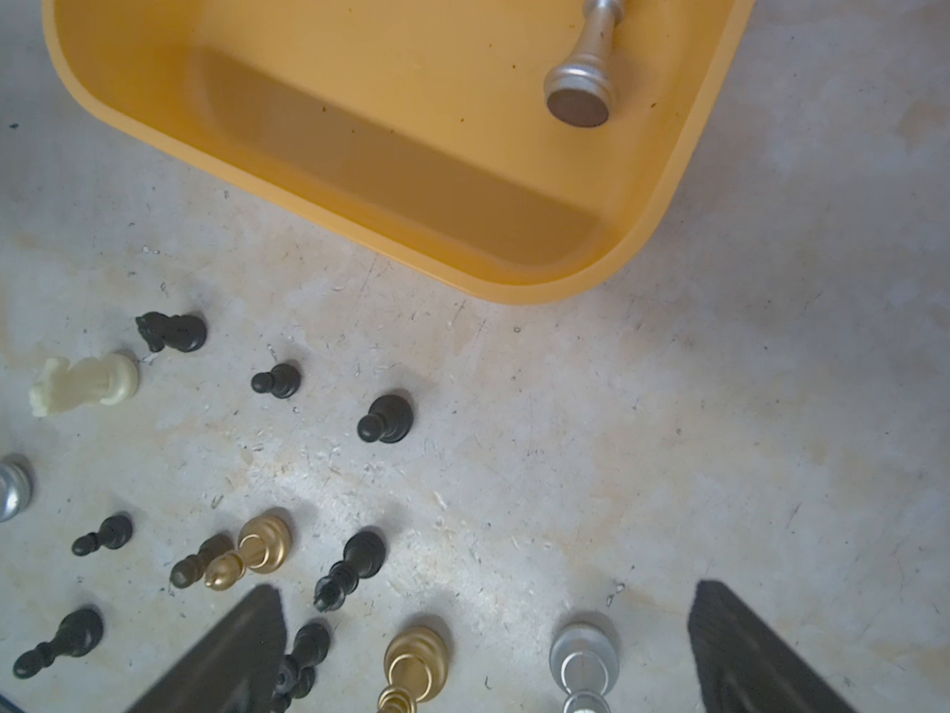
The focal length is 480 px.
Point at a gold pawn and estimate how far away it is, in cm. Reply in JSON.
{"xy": [419, 654], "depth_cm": 21.1}
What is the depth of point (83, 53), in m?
0.185
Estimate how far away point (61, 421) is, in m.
0.256
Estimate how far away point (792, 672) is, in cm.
6.9
